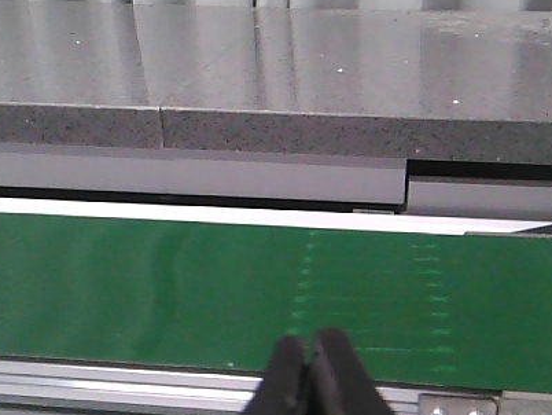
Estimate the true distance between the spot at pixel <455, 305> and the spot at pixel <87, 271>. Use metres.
Straight line: 0.208 m.
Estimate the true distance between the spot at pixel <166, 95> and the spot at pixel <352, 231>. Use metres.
Straight line: 0.287 m.
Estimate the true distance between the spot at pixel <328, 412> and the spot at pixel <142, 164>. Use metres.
Straight line: 0.568 m.
